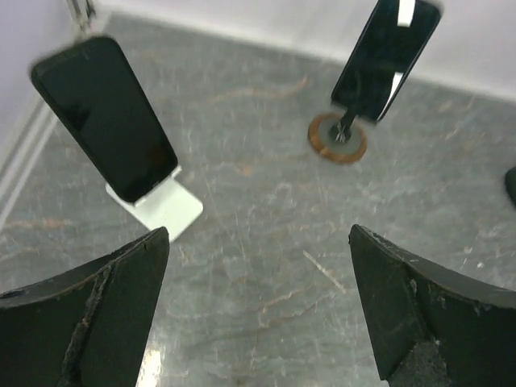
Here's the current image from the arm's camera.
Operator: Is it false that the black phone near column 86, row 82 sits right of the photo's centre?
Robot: Yes.
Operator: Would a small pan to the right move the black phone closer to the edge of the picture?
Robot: Yes.
